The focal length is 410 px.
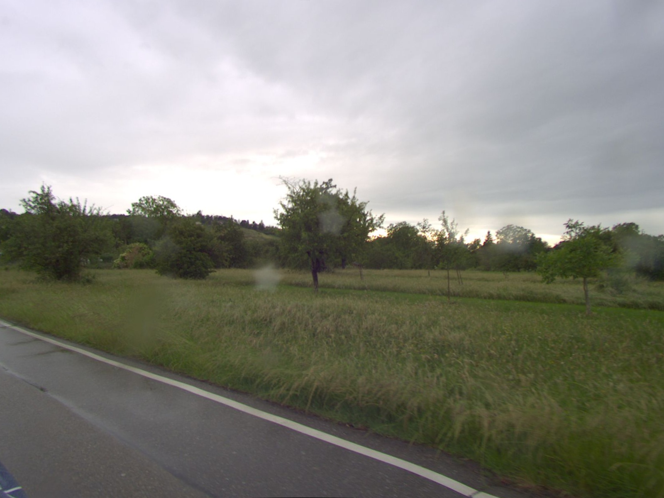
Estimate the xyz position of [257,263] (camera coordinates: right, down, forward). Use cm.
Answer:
(-1263, 239, 6895)

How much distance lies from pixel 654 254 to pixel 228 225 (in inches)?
2125

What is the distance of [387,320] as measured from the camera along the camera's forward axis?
395 inches

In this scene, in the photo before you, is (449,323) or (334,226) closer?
(449,323)

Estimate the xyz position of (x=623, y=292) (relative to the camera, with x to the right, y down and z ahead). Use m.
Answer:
(14.14, 2.06, 21.01)

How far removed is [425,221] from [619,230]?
2682 centimetres

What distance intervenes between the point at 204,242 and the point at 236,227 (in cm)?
3734

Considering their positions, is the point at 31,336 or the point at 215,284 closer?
the point at 31,336

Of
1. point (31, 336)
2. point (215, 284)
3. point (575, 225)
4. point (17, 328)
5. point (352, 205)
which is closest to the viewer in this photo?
point (31, 336)

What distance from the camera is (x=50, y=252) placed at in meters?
21.6

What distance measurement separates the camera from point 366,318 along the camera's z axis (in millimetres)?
9966

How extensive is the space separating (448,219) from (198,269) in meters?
18.5

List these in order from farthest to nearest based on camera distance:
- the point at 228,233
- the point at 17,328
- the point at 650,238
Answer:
the point at 228,233, the point at 650,238, the point at 17,328

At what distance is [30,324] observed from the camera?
9.78m

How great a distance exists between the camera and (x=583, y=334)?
8.05m

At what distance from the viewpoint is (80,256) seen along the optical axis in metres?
23.5

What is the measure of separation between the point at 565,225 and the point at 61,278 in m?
25.3

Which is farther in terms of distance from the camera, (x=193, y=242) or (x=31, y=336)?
(x=193, y=242)

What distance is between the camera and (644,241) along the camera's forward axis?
3505 cm

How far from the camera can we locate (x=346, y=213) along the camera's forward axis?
22.6 m

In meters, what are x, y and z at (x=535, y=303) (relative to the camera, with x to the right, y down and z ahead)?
(9.65, 2.50, 20.33)

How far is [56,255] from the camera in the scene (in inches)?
818

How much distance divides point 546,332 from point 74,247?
926 inches
